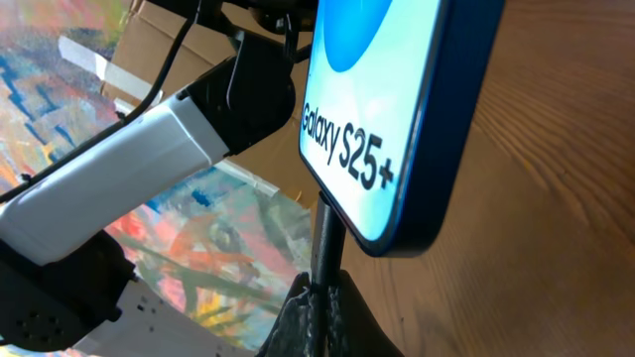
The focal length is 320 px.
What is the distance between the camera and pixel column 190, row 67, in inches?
28 in or so.
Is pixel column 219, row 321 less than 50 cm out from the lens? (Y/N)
N
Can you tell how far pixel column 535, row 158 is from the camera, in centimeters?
40 cm, roughly.
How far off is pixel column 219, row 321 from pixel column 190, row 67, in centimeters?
It comes to 96 cm.
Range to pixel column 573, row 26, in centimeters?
I'd say 46 cm.
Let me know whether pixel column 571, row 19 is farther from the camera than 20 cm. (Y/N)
Y
